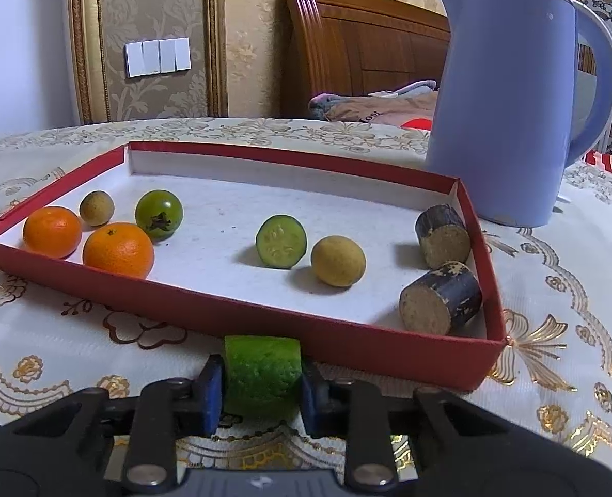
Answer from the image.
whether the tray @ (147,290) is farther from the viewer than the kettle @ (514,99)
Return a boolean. False
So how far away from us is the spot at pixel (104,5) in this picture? 0.685 meters.
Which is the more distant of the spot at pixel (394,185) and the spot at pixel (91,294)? Farther: the spot at pixel (394,185)
